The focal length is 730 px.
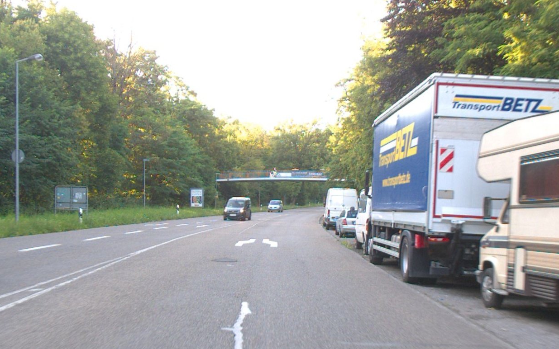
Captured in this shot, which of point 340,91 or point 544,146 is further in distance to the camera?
point 340,91

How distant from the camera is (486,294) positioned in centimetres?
1201

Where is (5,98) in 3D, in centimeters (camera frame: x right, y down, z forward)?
(-1589, -418, 4238)

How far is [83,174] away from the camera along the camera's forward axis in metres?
57.2

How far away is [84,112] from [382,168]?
43.6 metres

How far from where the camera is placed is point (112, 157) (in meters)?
60.3

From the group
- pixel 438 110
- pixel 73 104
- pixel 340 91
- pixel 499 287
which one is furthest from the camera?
pixel 340 91

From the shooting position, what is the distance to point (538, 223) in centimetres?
998

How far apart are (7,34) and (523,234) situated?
48195mm

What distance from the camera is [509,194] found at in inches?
458

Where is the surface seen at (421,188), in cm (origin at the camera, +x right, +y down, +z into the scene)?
(271, 25, 1400)

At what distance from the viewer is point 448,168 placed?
1339cm

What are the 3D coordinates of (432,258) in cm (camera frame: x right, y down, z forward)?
(315, 164, 1504)

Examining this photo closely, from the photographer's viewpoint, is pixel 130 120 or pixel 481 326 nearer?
pixel 481 326

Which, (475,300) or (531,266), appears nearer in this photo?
(531,266)

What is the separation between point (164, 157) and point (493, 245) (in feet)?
220

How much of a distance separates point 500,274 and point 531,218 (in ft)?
5.41

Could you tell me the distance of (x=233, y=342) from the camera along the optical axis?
785 centimetres

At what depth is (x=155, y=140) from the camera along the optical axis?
7724 centimetres

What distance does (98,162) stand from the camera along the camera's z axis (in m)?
60.4

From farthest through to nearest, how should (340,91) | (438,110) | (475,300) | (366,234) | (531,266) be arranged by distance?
(340,91)
(366,234)
(438,110)
(475,300)
(531,266)

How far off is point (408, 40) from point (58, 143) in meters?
28.4

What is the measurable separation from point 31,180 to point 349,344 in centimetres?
4232
